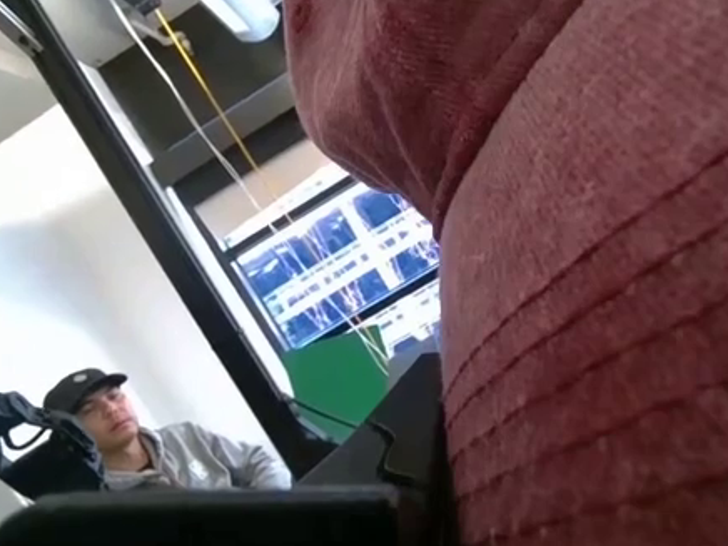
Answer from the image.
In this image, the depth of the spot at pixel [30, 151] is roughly 357 cm.
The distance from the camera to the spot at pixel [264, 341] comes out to 363 cm.
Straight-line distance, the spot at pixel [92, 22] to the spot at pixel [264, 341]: 215 cm.
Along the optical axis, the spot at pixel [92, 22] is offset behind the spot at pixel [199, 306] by 259 cm.
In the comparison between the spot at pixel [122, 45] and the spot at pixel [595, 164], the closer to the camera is the spot at pixel [595, 164].
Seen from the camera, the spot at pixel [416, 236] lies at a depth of 352 cm.
